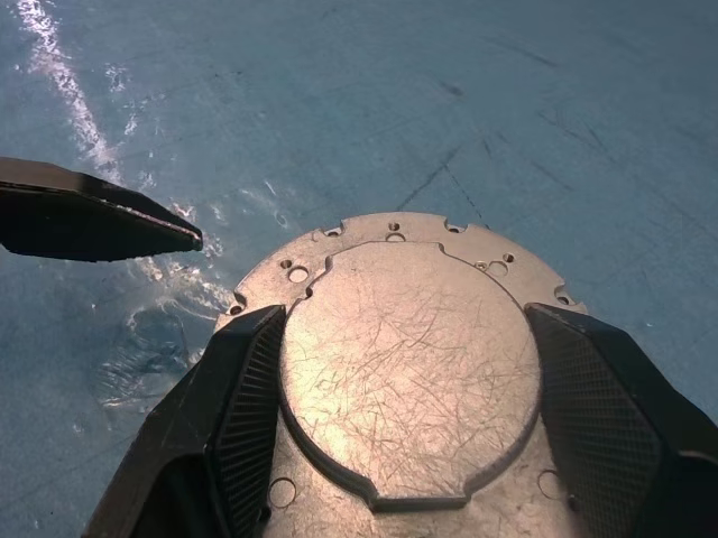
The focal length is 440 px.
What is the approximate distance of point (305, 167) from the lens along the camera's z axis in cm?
19.1

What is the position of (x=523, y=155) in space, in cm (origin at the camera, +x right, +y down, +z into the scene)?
(7.8, -5.4, 20.5)

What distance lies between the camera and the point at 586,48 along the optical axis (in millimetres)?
257

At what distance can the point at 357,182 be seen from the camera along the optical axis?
0.19 metres

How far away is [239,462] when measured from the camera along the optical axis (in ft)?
0.23

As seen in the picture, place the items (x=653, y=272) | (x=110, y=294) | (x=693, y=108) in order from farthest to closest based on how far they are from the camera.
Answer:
1. (x=693, y=108)
2. (x=653, y=272)
3. (x=110, y=294)

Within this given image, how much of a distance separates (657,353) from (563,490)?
96 mm

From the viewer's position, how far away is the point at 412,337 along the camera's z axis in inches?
3.83

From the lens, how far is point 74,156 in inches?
7.22

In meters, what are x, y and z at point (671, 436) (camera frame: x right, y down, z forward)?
(0.044, 0.023, 0.060)

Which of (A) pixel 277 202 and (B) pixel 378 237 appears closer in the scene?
(B) pixel 378 237

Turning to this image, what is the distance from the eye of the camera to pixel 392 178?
19.1 cm

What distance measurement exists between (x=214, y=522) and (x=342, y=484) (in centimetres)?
2.6

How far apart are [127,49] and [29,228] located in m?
0.16

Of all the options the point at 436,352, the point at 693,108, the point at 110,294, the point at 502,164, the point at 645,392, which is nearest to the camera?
the point at 645,392

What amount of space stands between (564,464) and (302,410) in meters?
0.05

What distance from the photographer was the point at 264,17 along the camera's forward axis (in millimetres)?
252

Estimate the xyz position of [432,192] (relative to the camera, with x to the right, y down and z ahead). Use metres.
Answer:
(0.033, -0.033, 0.189)

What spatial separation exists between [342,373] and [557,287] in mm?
61

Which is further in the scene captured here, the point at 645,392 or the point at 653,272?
the point at 653,272

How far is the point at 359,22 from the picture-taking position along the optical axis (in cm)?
25.5

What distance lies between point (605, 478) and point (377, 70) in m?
0.21

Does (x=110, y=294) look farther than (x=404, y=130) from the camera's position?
No
